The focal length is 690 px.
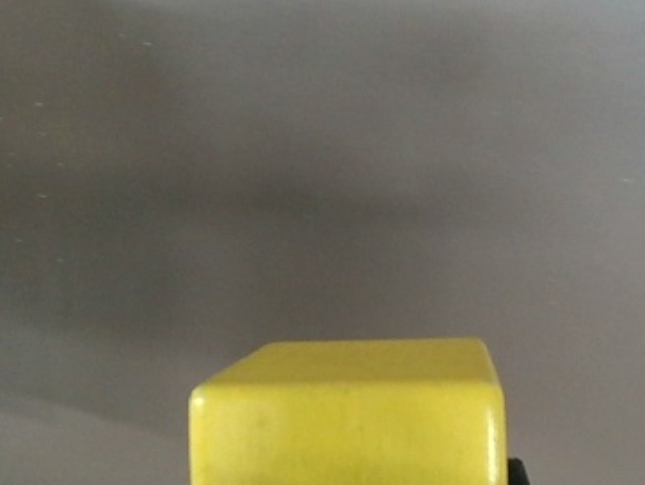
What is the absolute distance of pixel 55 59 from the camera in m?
0.502

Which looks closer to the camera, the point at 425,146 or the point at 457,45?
the point at 457,45

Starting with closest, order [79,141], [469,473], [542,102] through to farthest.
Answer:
1. [469,473]
2. [542,102]
3. [79,141]

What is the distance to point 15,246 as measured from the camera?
57.8cm

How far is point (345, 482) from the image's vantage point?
0.353ft

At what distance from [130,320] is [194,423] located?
0.471 meters

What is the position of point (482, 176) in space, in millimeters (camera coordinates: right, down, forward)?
(99, -41, 418)

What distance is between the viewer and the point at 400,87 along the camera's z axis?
41.8 cm

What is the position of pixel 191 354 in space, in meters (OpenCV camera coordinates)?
(-0.100, 0.087, 0.555)

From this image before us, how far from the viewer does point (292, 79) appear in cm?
44.2

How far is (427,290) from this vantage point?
46.0cm

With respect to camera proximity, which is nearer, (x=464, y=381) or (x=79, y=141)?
(x=464, y=381)

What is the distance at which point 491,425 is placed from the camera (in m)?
0.106

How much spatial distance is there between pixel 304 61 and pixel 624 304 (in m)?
0.253

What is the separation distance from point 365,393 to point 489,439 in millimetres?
21

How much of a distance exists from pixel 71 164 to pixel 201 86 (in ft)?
0.419

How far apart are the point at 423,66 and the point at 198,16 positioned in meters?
0.150

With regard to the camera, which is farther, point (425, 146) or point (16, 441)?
point (16, 441)

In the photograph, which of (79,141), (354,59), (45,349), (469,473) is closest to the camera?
(469,473)

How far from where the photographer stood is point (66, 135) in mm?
522

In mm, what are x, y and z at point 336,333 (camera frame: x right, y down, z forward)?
(11, 65, 499)

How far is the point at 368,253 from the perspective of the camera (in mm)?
466

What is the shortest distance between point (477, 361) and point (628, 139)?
0.996 ft
